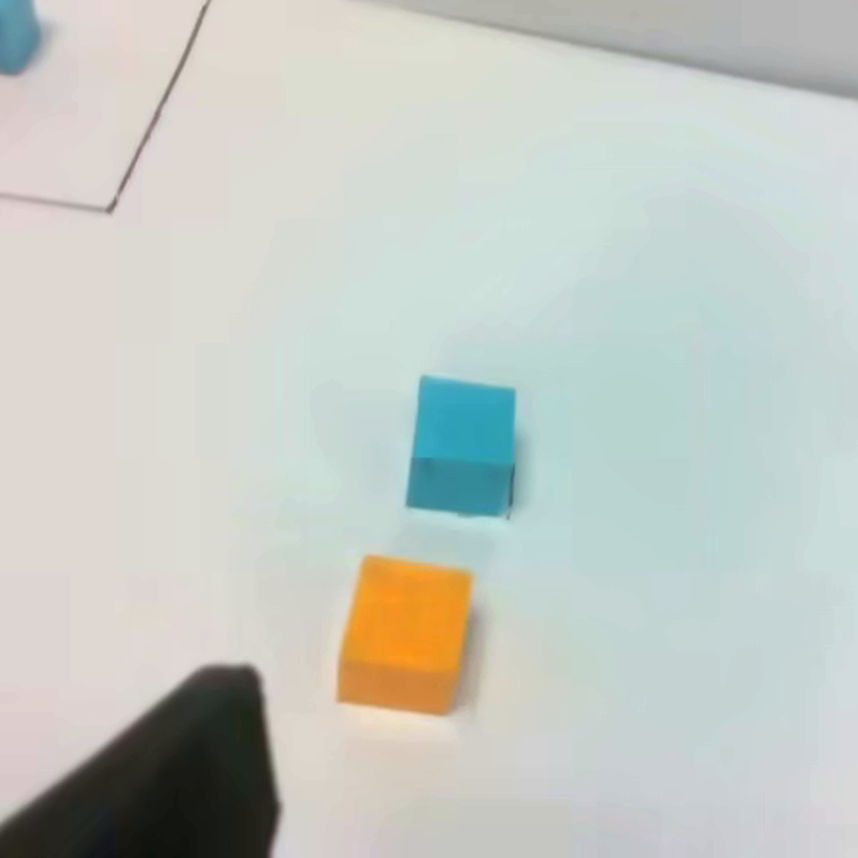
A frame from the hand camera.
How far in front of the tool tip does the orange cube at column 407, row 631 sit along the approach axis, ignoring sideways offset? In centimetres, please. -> 22.1
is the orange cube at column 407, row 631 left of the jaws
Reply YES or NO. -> YES
